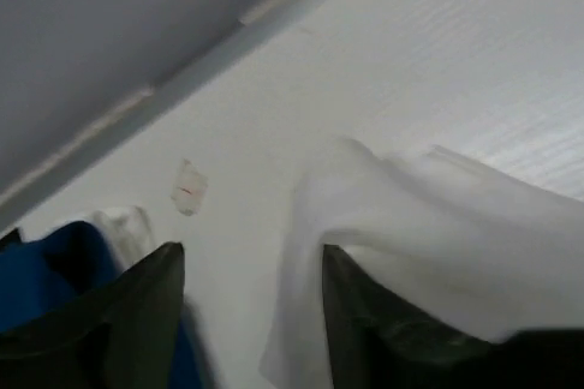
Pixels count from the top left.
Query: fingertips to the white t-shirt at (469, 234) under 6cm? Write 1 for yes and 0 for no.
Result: 0
